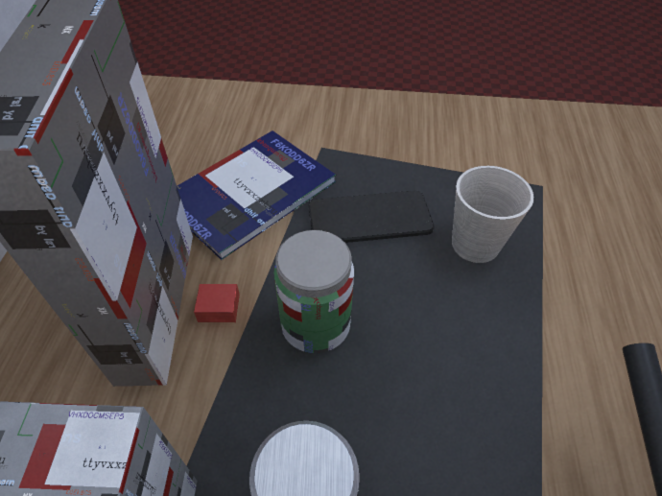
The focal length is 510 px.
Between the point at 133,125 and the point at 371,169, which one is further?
the point at 371,169

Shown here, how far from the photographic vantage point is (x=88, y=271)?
346 mm

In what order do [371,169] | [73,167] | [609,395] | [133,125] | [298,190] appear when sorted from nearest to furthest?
[73,167] < [133,125] < [609,395] < [298,190] < [371,169]

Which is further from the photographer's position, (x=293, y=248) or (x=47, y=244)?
(x=293, y=248)

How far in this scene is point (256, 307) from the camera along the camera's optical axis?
549 millimetres

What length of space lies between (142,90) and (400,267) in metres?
0.326

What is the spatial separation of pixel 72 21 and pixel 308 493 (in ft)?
1.172

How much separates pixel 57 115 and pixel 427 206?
0.443 m

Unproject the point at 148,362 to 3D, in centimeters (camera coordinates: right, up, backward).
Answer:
(-16.5, -10.3, -45.4)

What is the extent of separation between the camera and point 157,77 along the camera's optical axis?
82.8 centimetres

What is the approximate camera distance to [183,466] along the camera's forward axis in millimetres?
395

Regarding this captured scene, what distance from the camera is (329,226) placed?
612 mm

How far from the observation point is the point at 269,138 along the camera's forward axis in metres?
0.708

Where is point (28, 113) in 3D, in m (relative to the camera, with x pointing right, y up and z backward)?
(-0.170, 0.075, -0.282)

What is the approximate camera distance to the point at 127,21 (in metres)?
2.434

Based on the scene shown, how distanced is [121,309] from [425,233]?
1.185 ft

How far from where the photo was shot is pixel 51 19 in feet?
1.144
